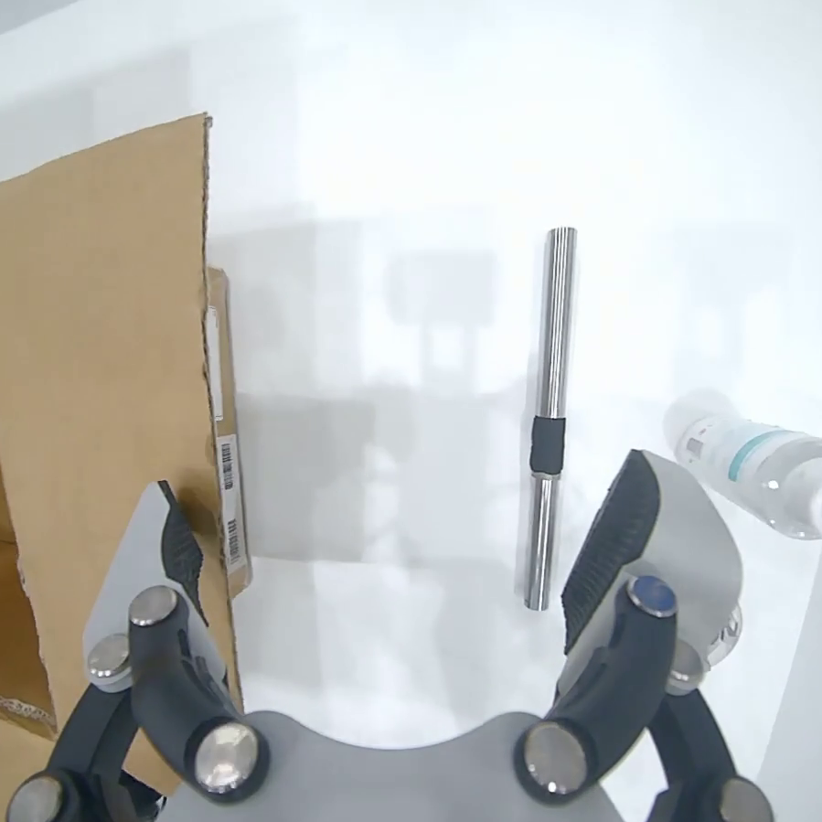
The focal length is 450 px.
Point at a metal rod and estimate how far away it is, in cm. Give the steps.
Position in the image: (549, 411)
Endpoints: (537, 610), (560, 228)
Size in pixels = sqrt((560 - 537)^2 + (610 - 228)^2) = 383 px
Real size ≈ 23.3 cm
Depth = focal length * real size / size in pixels = 450 * 23.3 / 383 = 27.4 cm
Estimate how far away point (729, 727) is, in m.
0.278
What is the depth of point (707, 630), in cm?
7.8
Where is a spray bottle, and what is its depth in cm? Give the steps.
Position in the image: (773, 478)
Endpoints: (772, 527), (810, 435)
Size in pixels = sqrt((810 - 772)^2 + (527 - 435)^2) = 100 px
Real size ≈ 3.9 cm
Depth = focal length * real size / size in pixels = 450 * 3.9 / 100 = 17.6 cm
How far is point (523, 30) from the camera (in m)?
0.230
